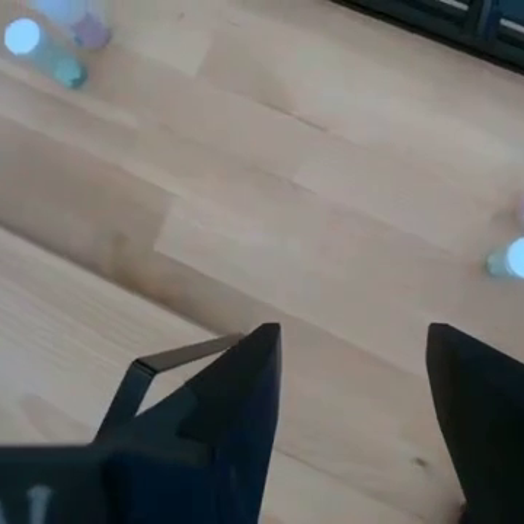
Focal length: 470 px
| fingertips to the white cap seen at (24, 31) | 365 mm |
